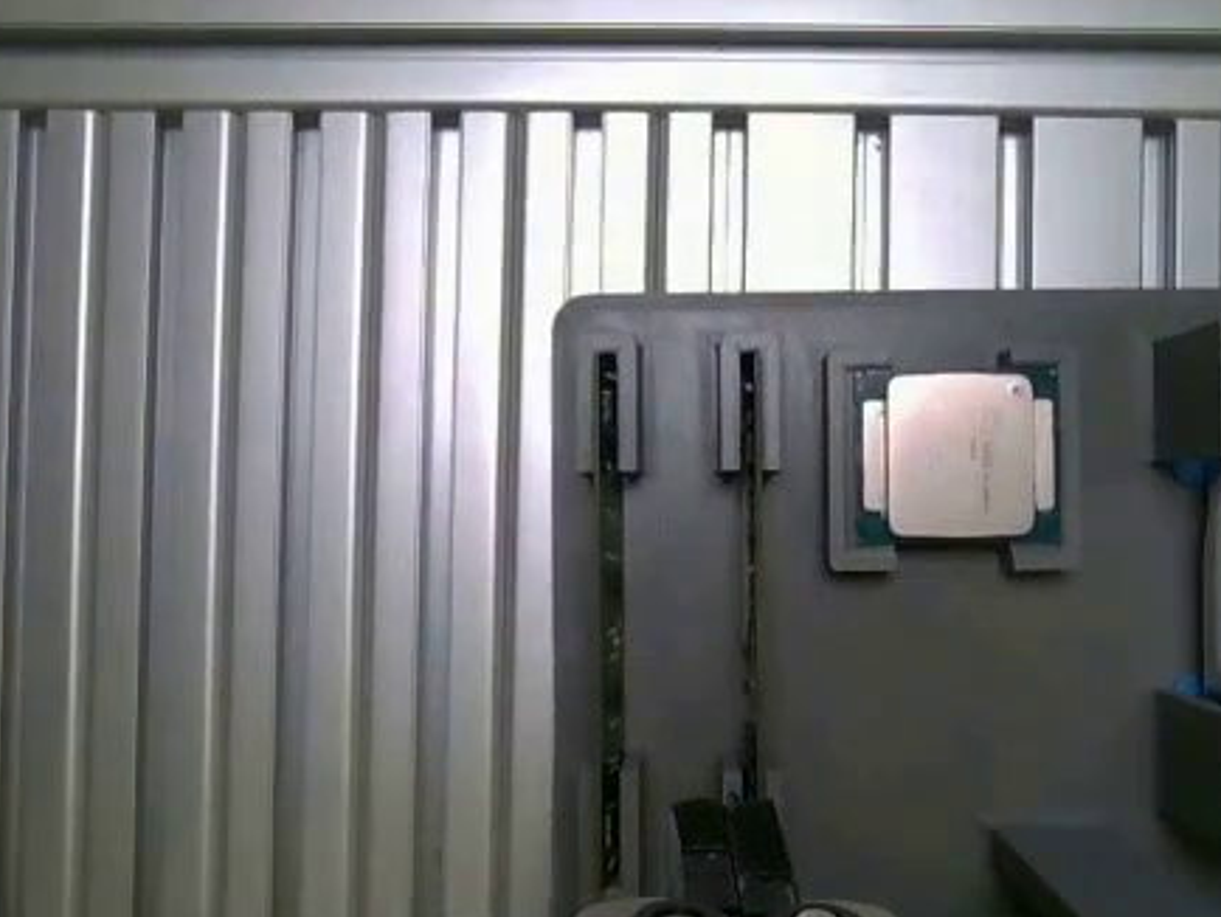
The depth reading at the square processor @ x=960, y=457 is 0.283 m.
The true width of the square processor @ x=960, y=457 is 0.038 m.
